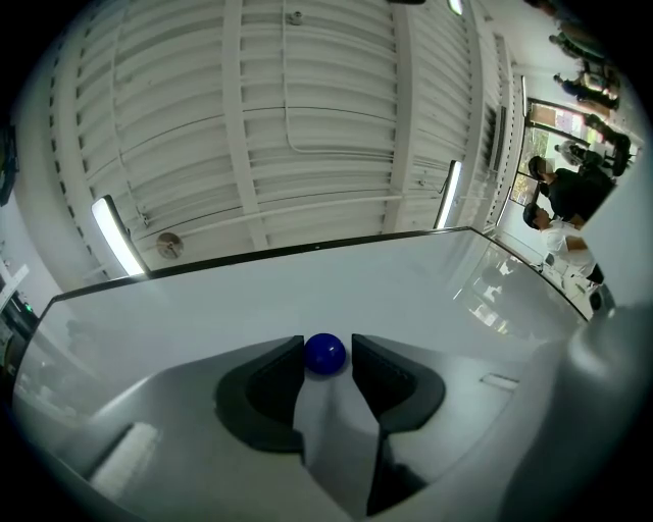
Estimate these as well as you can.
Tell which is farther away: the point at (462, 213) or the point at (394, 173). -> The point at (462, 213).
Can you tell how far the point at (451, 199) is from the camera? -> 1.35 m.
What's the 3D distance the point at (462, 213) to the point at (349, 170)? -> 2.37 m.
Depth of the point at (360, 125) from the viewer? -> 1.03 m.
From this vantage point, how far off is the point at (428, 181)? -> 1.63 m.
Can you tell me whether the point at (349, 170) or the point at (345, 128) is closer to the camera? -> The point at (345, 128).
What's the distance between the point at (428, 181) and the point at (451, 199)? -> 0.44 m.
